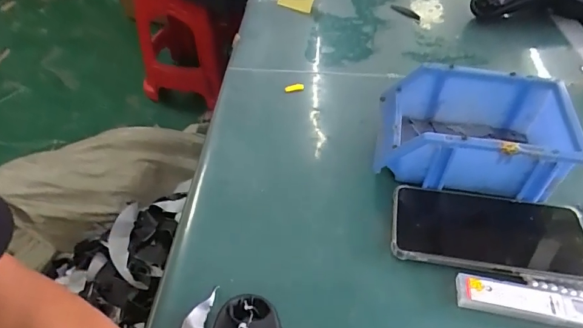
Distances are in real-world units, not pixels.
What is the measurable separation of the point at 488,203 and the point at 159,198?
0.717 meters

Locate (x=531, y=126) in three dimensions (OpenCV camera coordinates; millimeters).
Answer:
(272, -43, 461)

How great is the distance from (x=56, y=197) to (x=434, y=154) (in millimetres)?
782

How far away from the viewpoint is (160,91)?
5.875ft

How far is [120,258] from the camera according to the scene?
865mm

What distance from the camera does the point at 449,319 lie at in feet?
1.094

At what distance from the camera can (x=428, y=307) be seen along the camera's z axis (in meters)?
0.342

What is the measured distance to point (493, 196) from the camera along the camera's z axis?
1.313ft

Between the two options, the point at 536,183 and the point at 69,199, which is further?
the point at 69,199

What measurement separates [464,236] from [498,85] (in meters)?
0.172

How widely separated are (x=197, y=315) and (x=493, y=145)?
284 mm

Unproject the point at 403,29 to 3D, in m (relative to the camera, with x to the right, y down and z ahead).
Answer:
(0.177, -0.213, 0.639)

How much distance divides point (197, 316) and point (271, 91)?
0.301m

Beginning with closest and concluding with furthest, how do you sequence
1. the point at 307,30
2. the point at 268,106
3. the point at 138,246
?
the point at 268,106, the point at 307,30, the point at 138,246

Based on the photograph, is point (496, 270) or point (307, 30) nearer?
point (496, 270)

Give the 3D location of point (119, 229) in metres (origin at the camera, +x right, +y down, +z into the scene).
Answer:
(-0.362, 0.136, 0.879)

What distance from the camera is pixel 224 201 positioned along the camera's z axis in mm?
433

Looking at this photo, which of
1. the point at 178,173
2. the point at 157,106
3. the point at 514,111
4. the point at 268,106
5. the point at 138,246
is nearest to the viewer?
the point at 514,111

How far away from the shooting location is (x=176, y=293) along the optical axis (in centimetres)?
38.6

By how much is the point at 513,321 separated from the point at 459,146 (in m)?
0.146

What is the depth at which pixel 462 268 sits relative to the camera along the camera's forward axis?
0.351 metres

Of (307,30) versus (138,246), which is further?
(138,246)

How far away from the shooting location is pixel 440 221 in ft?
1.530
